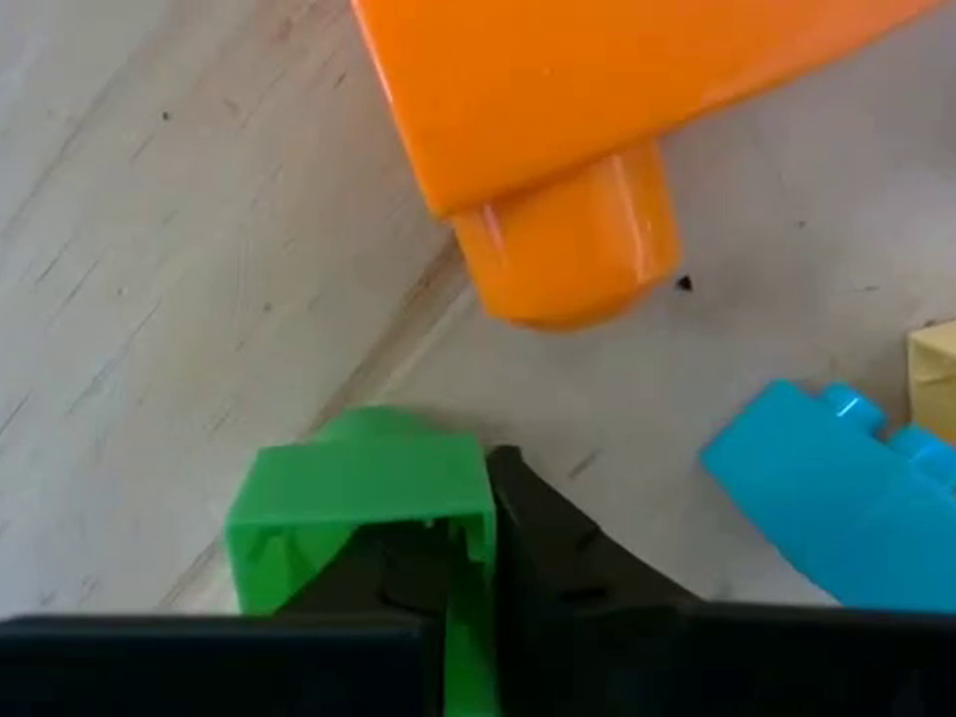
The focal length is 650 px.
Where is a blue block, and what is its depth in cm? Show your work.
Pixel: (849, 496)
Edge pixels: (821, 585), (933, 437)
Size in the image = sqrt((933 - 821)^2 + (585 - 437)^2) = 186 px
Actual size ≈ 2.4 cm
Depth = focal length * actual size / size in the image = 650 * 2.4 / 186 = 8.4 cm
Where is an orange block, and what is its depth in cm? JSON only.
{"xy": [538, 88], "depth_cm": 6.2}
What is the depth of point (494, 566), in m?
0.076
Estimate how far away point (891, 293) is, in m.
0.100
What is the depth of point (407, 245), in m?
0.099
